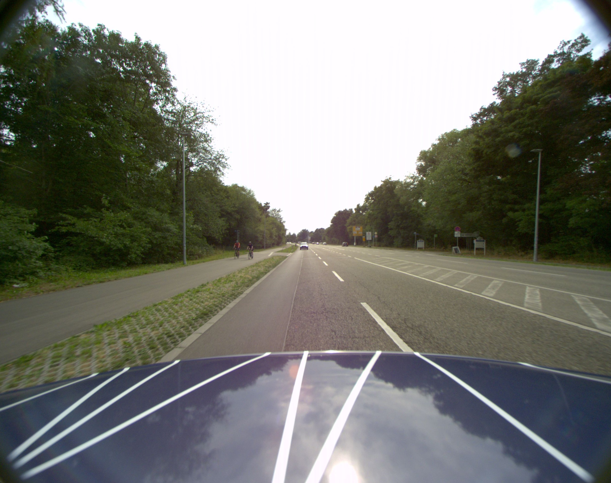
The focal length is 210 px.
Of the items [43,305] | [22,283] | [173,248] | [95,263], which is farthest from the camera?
[173,248]

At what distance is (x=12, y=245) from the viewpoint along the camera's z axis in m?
6.28

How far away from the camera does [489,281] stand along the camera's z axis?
8.35 m

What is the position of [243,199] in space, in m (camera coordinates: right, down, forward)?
(-12.45, -8.71, 42.05)

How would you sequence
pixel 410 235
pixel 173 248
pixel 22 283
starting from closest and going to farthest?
pixel 22 283 < pixel 173 248 < pixel 410 235

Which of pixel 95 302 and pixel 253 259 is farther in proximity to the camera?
pixel 253 259

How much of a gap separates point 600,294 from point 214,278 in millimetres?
13711

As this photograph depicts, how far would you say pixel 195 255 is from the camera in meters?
17.4

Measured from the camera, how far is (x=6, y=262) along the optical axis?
6.20m

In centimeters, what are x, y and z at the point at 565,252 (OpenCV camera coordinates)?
(1986, 66, 1649)

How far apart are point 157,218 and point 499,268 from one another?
21.0 metres

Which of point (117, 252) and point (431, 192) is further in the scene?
point (431, 192)

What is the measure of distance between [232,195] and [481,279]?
35.8 metres

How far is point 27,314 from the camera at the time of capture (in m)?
5.00

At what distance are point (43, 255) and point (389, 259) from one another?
65.9 ft

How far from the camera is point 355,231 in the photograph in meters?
69.4

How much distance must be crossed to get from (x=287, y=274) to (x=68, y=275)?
9029 mm

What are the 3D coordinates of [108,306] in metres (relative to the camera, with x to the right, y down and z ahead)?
(-5.29, 1.67, 5.72)

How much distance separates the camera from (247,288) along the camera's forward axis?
8086 millimetres

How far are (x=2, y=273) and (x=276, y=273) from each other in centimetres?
915

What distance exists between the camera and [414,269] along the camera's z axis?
12218 millimetres

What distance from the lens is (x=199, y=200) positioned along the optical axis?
2354 centimetres

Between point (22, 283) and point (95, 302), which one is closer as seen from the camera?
point (95, 302)
